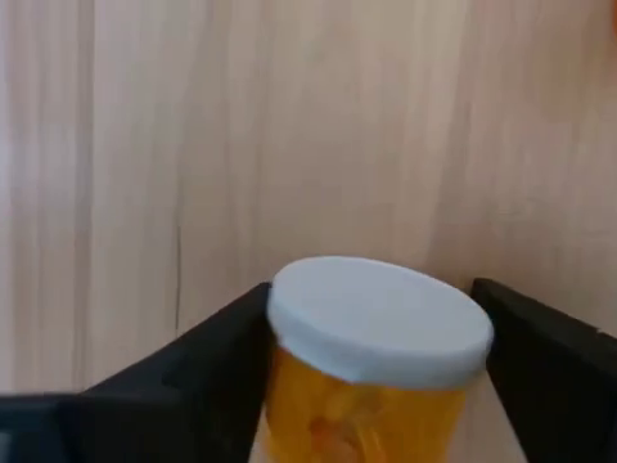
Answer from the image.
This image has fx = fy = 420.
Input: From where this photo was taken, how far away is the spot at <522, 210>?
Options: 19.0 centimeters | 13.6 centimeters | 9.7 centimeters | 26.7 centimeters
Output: 9.7 centimeters
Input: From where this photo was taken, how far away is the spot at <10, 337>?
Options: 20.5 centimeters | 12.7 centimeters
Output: 12.7 centimeters
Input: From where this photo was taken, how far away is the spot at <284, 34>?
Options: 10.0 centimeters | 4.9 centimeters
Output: 10.0 centimeters
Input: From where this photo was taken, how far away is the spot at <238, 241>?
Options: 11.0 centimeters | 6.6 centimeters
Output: 11.0 centimeters
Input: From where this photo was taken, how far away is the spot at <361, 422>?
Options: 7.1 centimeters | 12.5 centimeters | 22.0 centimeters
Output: 7.1 centimeters
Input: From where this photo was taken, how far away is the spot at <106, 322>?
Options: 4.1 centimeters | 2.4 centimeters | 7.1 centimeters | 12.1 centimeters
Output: 12.1 centimeters
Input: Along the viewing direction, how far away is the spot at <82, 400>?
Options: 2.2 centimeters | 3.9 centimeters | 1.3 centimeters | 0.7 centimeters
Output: 3.9 centimeters
